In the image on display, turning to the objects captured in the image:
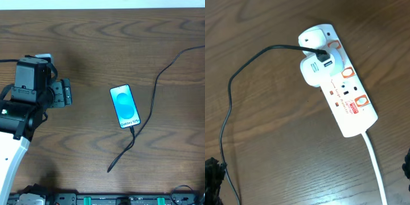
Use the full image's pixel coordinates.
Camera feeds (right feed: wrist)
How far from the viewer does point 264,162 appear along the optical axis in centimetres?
37.5

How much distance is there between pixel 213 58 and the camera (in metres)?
0.42

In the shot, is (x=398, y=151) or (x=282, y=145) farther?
(x=282, y=145)

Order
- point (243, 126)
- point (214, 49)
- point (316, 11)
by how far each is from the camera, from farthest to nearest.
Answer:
point (214, 49)
point (243, 126)
point (316, 11)

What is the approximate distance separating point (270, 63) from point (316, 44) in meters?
0.11

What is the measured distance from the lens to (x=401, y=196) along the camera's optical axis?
0.31 meters

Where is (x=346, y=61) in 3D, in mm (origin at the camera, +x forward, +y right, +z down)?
(322, 68, -71)

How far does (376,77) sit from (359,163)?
15.4 centimetres

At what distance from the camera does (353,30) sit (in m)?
0.34

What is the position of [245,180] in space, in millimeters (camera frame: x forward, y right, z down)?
(384, -129, 162)

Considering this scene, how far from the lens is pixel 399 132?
1.027 feet

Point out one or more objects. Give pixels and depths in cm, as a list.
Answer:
- socket [344, 94]: 31.4 cm

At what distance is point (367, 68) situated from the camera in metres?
0.33

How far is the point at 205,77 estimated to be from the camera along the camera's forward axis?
0.42m

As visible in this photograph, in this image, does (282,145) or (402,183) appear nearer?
(402,183)

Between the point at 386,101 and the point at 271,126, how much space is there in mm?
222

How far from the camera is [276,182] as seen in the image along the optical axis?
36.6 cm

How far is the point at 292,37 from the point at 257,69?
0.322 feet
